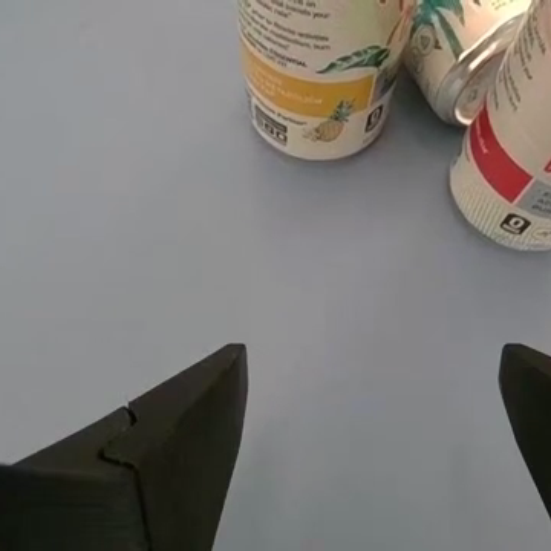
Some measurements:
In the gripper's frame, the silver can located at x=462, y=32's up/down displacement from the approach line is 7.7cm up.
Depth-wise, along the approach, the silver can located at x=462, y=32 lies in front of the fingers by 9.1cm.
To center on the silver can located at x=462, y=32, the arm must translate right.
